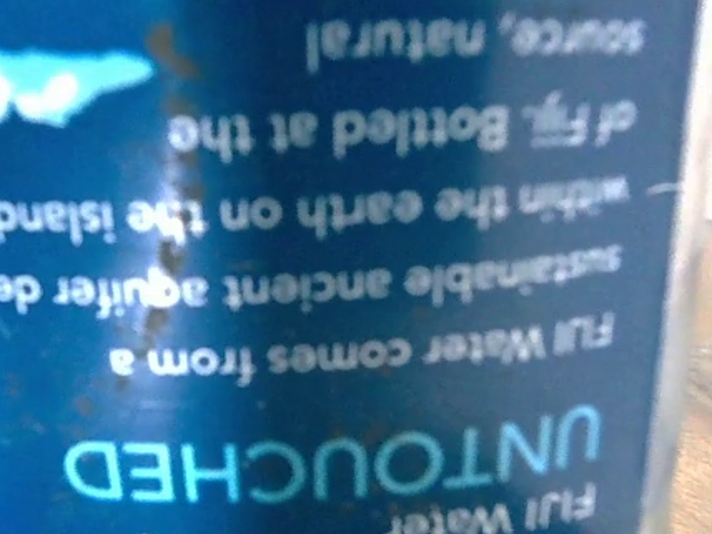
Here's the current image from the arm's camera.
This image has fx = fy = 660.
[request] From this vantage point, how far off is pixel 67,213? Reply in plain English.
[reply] It's roughly 0.04 m from the lens.
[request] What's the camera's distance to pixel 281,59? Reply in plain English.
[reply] That's 0.04 m.
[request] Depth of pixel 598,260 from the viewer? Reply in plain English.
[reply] It's roughly 0.04 m from the lens.
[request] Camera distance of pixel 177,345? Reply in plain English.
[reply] It's roughly 0.04 m from the lens.
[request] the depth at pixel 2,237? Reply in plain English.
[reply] It's 0.04 m away.
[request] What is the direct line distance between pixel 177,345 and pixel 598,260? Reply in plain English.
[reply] About 0.03 m, straight-line.
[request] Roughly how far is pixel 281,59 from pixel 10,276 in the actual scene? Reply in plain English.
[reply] roughly 0.02 m
